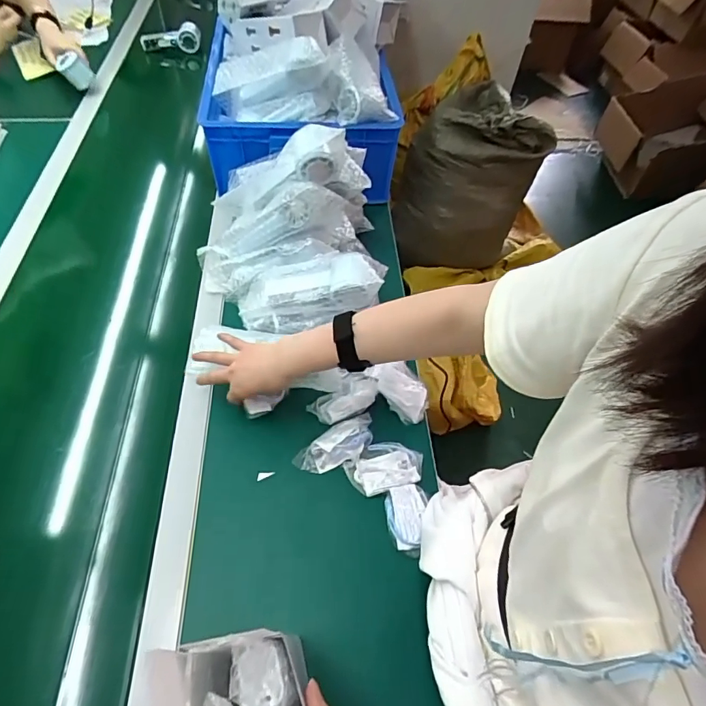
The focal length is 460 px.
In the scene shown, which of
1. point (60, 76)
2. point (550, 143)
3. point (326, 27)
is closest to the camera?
point (326, 27)

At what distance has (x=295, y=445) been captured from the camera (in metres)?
0.594

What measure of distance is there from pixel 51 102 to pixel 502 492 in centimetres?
127.1

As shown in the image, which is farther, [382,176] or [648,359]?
[382,176]

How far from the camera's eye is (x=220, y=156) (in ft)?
2.600

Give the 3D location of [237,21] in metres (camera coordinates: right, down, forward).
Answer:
(-0.216, -0.623, 0.854)

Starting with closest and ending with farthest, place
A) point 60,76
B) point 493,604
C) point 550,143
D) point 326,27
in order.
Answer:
point 493,604 → point 326,27 → point 60,76 → point 550,143

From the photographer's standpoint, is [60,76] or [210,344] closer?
[210,344]

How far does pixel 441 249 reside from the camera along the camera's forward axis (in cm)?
172.5

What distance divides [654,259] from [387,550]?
458mm

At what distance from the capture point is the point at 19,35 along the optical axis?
1.143 metres

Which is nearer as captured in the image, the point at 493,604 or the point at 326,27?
the point at 493,604

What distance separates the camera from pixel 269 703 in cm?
31.5

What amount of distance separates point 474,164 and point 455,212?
0.556ft

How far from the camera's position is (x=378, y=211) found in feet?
2.843

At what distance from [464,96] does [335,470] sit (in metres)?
1.456

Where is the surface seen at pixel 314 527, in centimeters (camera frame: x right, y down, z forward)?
(-4.7, 21.7, 56.6)

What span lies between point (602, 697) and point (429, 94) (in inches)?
72.14

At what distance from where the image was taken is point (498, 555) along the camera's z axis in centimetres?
40.0

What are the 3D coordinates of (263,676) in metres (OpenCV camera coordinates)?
(-0.063, 0.226, 0.317)

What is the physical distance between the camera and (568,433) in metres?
0.284

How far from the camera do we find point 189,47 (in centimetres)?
123.7

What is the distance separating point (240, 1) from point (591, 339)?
933 mm
